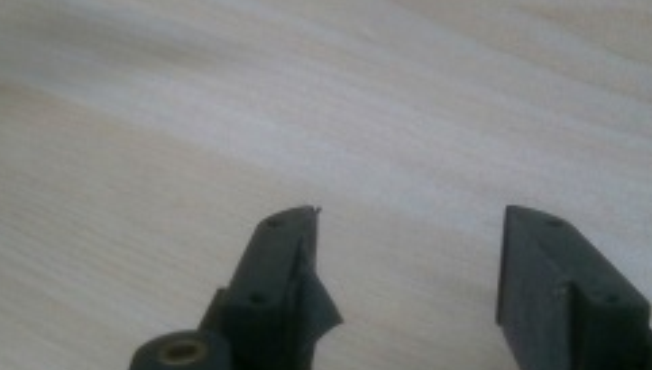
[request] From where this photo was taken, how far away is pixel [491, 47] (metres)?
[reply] 0.150 m
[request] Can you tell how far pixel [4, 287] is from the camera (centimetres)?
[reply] 17.0 cm
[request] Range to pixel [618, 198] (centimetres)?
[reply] 12.9 cm
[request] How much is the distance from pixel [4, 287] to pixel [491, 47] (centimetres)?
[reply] 15.0 cm
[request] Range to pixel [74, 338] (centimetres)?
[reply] 15.8 cm
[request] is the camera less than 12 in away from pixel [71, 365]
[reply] Yes
